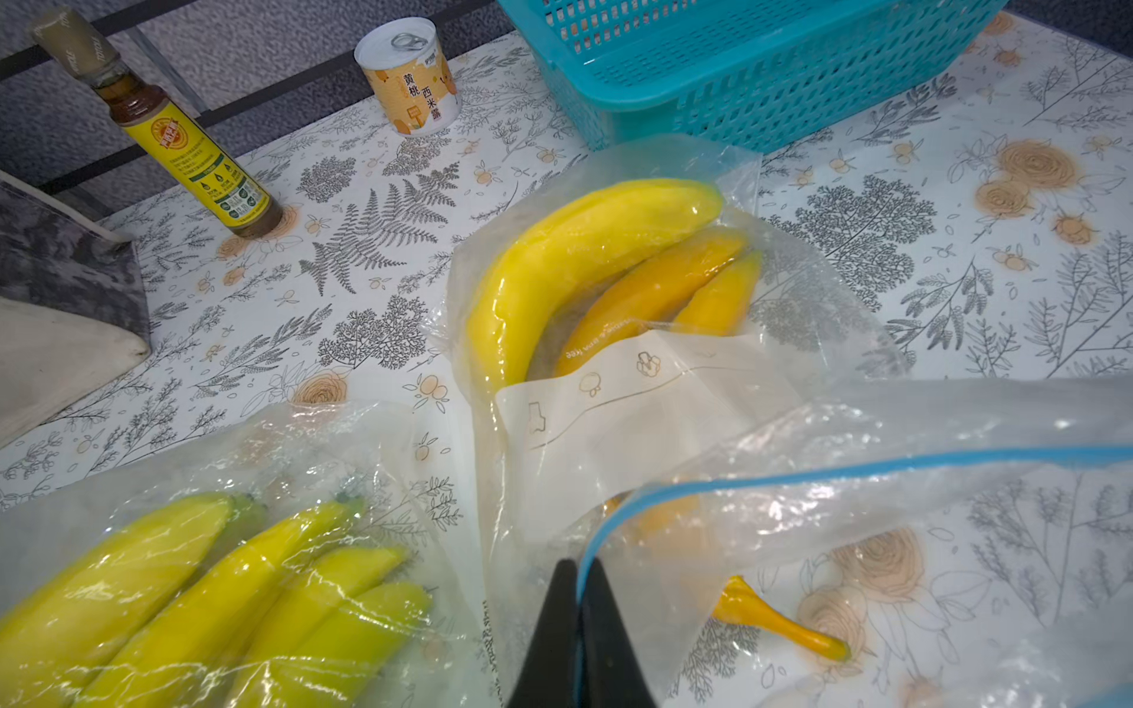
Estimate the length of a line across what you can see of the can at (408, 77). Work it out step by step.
Actual size ≈ 6.9 cm
Opposite edges: (373, 90), (447, 65)
Size in pixels = √((447 - 373)² + (90 - 65)²) = 78 px
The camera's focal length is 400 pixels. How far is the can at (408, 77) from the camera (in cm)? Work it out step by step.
Depth = focal length · actual size / size in pixels = 400 · 6.9 / 78 = 35.4 cm
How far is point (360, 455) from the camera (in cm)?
24.4
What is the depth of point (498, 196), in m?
0.33
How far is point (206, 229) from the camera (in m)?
0.37
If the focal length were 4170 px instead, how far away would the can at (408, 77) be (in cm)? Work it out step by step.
Depth = focal length · actual size / size in pixels = 4170 · 6.9 / 78 = 368.9 cm
